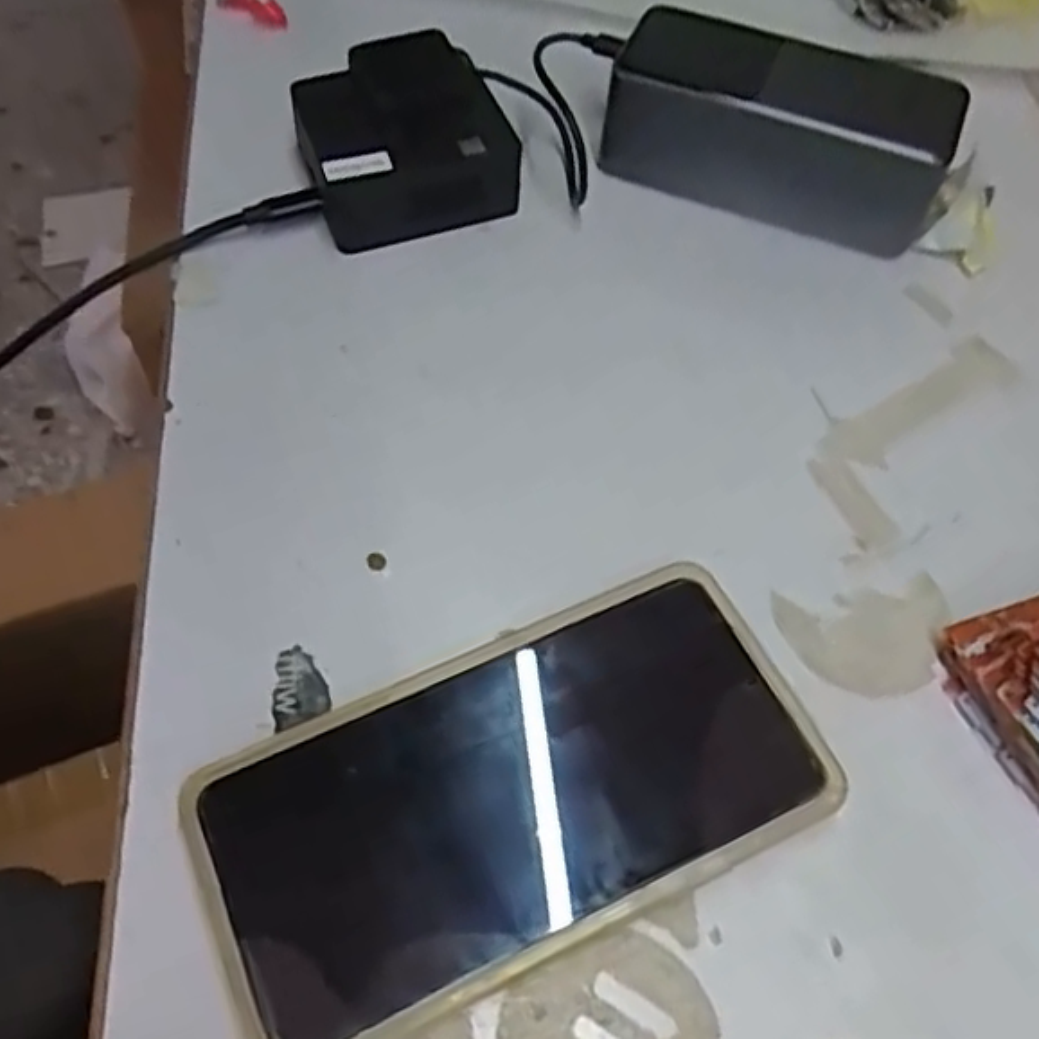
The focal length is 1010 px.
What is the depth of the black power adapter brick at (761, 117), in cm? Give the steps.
Edges: (612, 77), (954, 175)
Real size: about 14.1 cm
Apparent size = sqrt((954 - 612)^2 + (175 - 77)^2) = 356 px
Distance from the camera = focal length * real size / apparent size = 1010 * 14.1 / 356 = 40.0 cm
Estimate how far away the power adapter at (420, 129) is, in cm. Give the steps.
Edges: (303, 162), (503, 113)
Real size: about 8.2 cm
Apparent size = sqrt((503 - 303)^2 + (162 - 113)^2) = 206 px
Distance from the camera = focal length * real size / apparent size = 1010 * 8.2 / 206 = 40.2 cm
